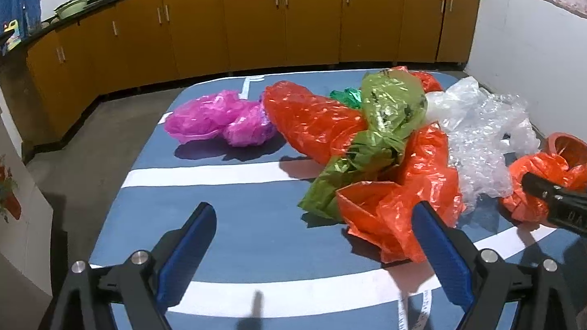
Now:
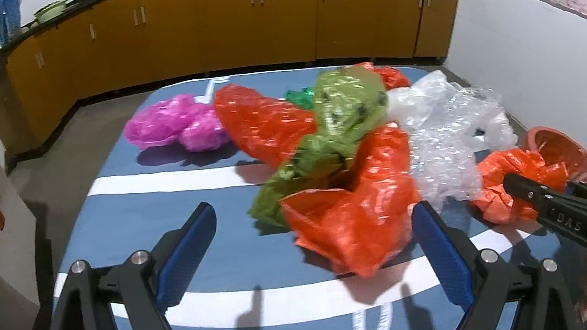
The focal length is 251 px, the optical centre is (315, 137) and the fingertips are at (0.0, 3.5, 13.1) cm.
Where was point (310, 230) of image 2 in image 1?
[364, 220]
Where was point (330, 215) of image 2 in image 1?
[384, 205]
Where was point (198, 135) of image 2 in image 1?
[244, 130]
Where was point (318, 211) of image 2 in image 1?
[369, 202]
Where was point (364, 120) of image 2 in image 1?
[410, 120]
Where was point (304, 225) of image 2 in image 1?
[358, 215]
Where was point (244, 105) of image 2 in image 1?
[295, 101]
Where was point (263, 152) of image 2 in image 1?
[312, 148]
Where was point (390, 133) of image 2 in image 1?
[432, 133]
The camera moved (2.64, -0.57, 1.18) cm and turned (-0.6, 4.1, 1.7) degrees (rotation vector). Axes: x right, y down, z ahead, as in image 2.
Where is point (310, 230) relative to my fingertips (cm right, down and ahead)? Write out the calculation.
In image 1: (364, 220)
Lens distortion: too large to triangulate
Depth ≈ 15.1 cm
Right of the camera ≈ -0.3 cm
Down from the camera ≈ 5.9 cm
From the fingertips = (right, down, depth) - fingertips = (-0.3, 5.9, 15.1) - (0.0, 3.5, 13.1) = (-0.3, 2.4, 2.0) cm
Would the fingertips close on that exact spot? no
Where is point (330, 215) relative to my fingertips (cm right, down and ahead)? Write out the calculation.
In image 1: (384, 205)
Lens distortion: too large to triangulate
Depth ≈ 14.9 cm
Right of the camera ≈ 0.9 cm
Down from the camera ≈ 4.8 cm
From the fingertips = (right, down, depth) - fingertips = (0.9, 4.8, 14.9) - (0.0, 3.5, 13.1) = (0.9, 1.3, 1.8) cm
Would the fingertips close on that exact spot? maybe
